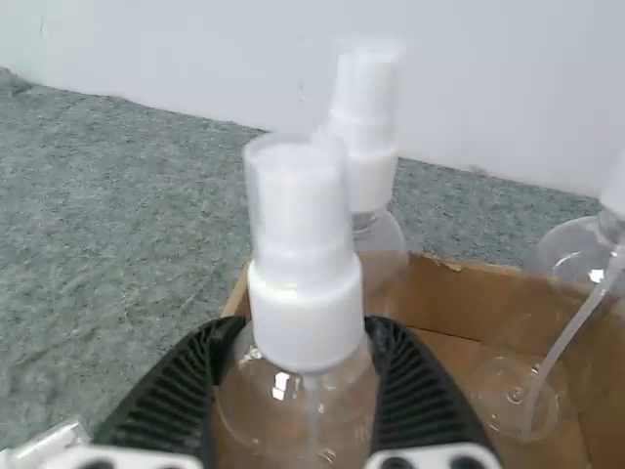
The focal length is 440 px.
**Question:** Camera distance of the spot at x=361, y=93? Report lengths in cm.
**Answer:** about 11.4 cm

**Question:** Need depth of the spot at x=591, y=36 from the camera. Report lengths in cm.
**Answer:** about 26.8 cm

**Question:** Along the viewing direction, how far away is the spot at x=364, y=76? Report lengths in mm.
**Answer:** about 111 mm

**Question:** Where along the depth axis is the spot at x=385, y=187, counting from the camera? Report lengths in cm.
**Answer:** about 13.4 cm

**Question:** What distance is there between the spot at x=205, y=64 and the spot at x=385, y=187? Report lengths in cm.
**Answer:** about 27.7 cm

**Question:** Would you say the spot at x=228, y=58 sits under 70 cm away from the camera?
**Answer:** yes

